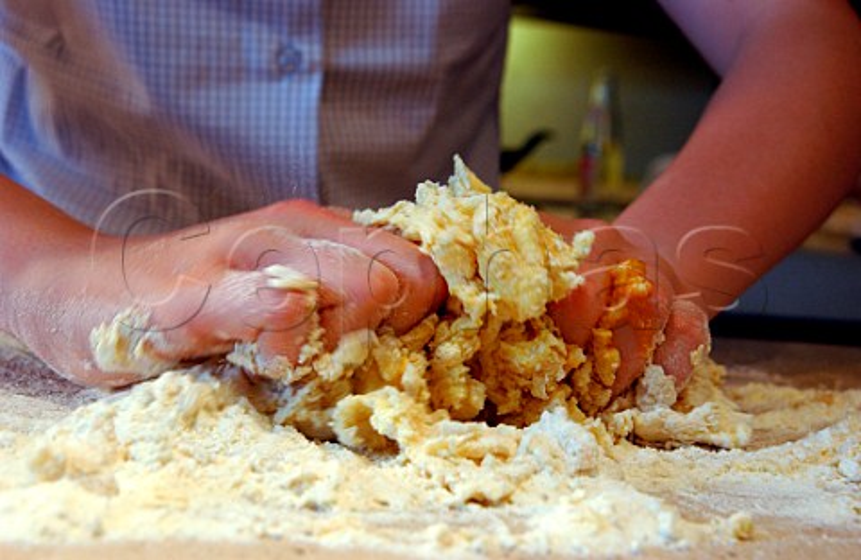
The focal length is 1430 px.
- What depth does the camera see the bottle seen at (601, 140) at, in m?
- 2.898 m.
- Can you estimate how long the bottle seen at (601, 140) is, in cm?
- 26.0 cm.
